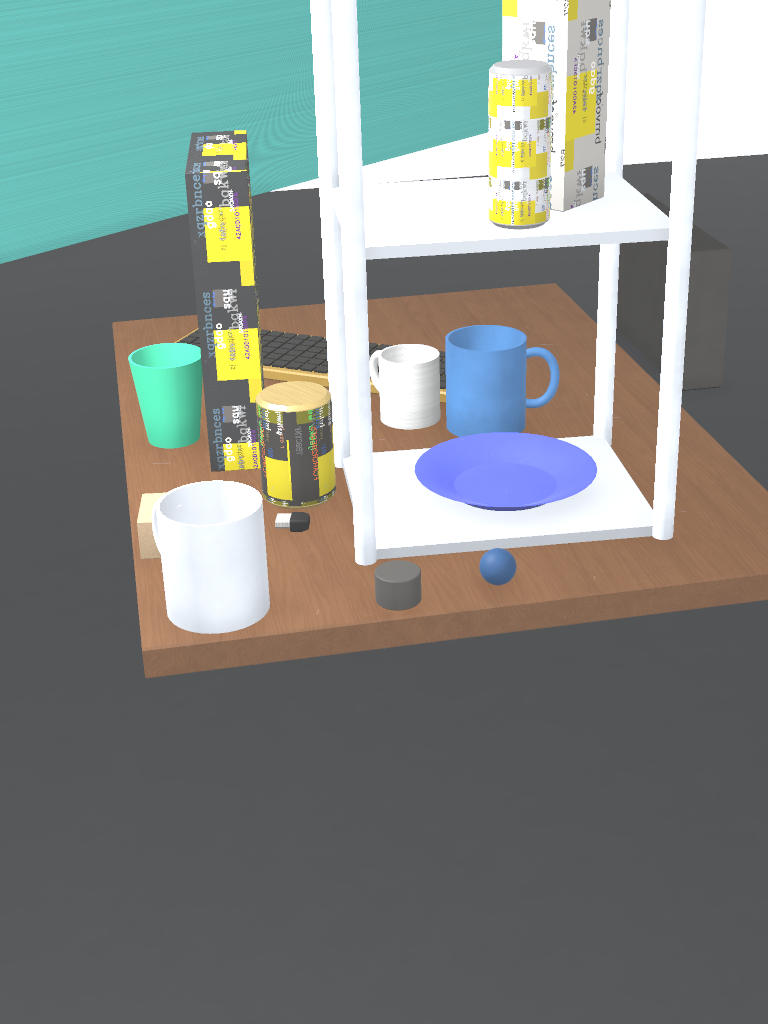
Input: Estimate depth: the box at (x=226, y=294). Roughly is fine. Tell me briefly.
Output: 1.5 m, roughly.
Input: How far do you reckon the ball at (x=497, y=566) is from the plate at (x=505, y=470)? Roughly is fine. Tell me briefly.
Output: ~0.2 m
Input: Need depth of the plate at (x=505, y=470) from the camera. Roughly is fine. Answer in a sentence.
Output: It's roughly 1.5 m from the lens.
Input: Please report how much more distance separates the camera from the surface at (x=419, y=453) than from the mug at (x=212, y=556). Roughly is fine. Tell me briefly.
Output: Estimated 0.3 m.
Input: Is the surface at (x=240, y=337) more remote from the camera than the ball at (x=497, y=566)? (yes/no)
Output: Yes
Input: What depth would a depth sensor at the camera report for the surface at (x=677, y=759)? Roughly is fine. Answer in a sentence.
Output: It's about 2.4 m away.
